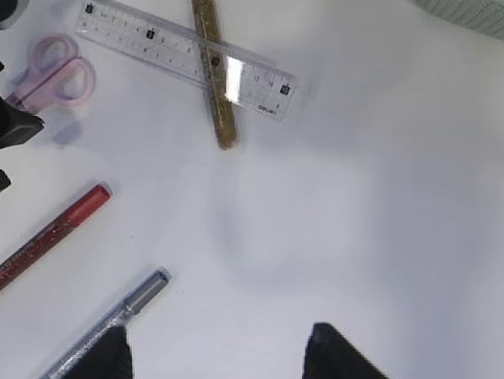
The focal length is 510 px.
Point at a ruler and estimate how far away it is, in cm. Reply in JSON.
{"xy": [255, 86], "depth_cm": 33.1}
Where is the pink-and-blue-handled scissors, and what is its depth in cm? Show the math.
Position in the image: (55, 65)
Opposite edges: (44, 107), (74, 41)
Size in the image = √((74 - 44)² + (107 - 41)²) = 72 px
True size ≈ 5.0 cm
Depth = focal length · true size / size in the image = 510 · 5.0 / 72 = 35.4 cm
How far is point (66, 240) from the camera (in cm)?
36.9
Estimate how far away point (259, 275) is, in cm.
34.8
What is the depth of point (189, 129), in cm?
35.0
